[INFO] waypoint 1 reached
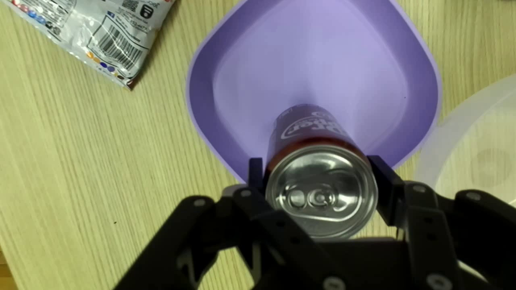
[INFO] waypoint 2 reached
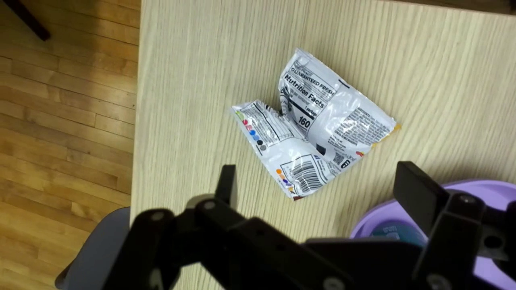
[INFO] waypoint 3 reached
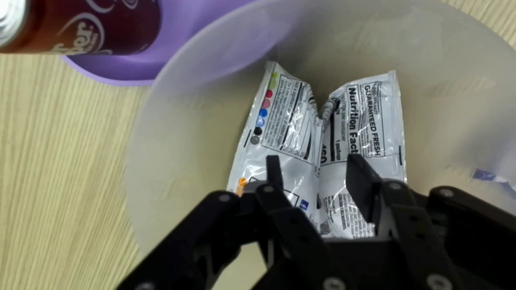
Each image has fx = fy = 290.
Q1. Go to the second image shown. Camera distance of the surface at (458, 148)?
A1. The surface at (458, 148) appears at a camera distance of 10.9 inches.

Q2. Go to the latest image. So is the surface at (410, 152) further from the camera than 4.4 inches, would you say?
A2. yes

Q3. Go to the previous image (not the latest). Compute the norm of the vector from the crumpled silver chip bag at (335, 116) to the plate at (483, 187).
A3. In the real scene, the crumpled silver chip bag at (335, 116) and the plate at (483, 187) are separated by 6.1 inches, point to point.

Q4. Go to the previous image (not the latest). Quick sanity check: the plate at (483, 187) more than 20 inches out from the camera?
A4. no

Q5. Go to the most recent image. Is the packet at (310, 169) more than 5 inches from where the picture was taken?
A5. yes

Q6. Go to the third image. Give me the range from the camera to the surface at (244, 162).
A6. Seen from the camera, the surface at (244, 162) lies at a depth of 7.8 inches.

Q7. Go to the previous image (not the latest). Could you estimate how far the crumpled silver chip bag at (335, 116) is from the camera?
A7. The crumpled silver chip bag at (335, 116) sits 10.6 inches from the camera.

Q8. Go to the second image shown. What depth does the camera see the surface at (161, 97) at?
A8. The photo places the surface at (161, 97) at a depth of 12.5 inches.

